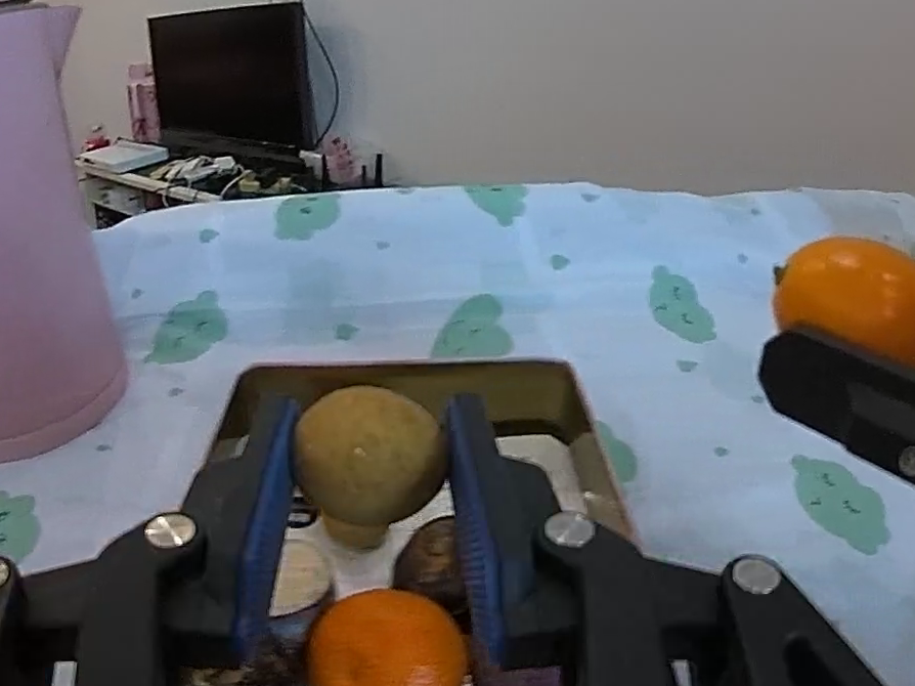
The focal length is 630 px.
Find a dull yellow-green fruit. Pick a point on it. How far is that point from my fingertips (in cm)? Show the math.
Where the fingertips would meet: at (371, 417), depth ≈ 13.1 cm
Dull yellow-green fruit: at (368, 452), depth ≈ 10.1 cm
Ahead = object depth − fingertip depth = 10.1 − 13.1 = -3.0 cm
Right of the fingertips ≈ 0.0 cm
Down from the fingertips ≈ -0.2 cm
Distance = √(ahead² + right² + down²) = √((-3.0)² + 0.0² + (-0.2)²) = 3.0 cm
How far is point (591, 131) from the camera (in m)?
1.388
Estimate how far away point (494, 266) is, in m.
0.404
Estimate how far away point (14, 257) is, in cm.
25.8
